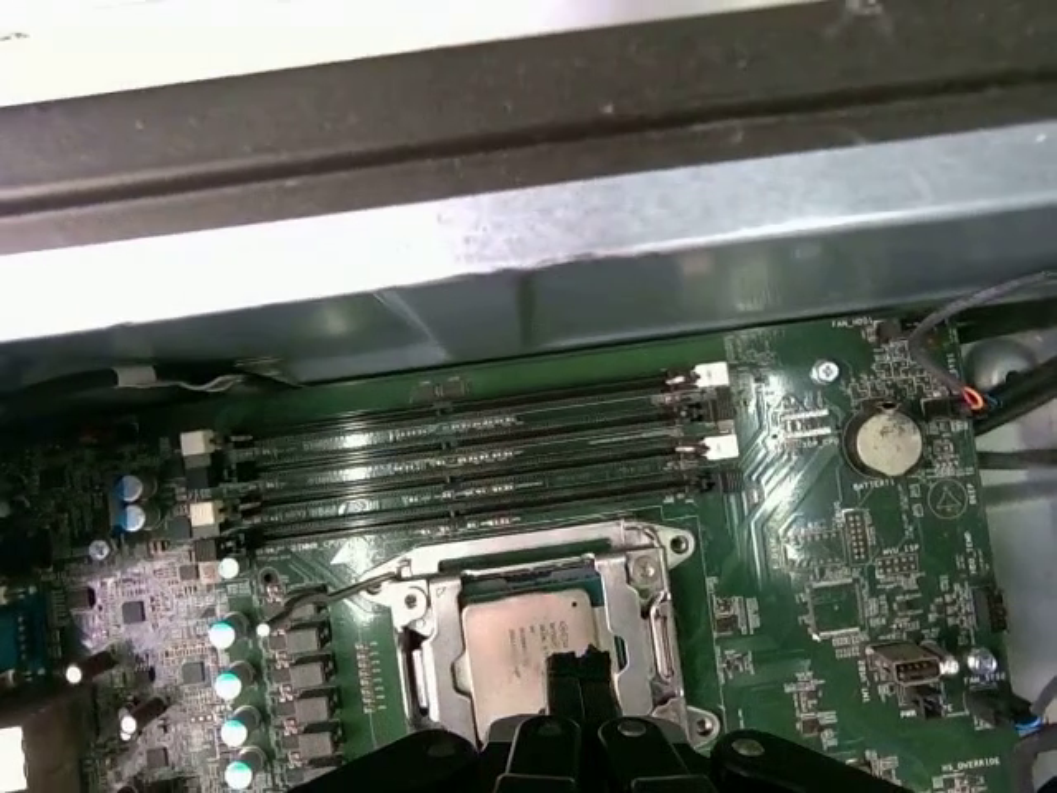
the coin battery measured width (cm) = 2.4
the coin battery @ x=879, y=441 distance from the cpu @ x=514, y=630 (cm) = 12.2
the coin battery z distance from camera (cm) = 19.5
